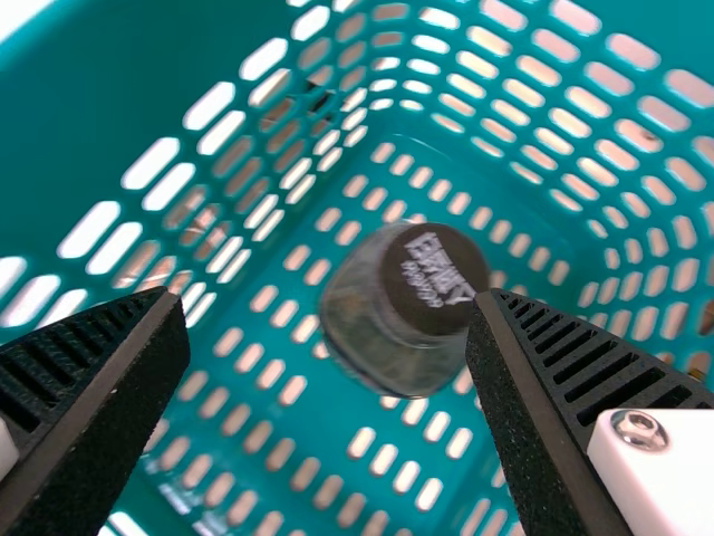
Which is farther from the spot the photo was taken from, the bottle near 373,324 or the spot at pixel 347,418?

The spot at pixel 347,418

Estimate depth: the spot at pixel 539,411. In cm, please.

Approximately 7.6 centimeters

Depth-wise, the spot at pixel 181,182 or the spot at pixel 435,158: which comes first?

The spot at pixel 181,182

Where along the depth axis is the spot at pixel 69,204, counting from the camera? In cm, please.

Approximately 14.7 centimeters

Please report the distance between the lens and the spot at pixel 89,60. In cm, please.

Approximately 12.5 centimeters

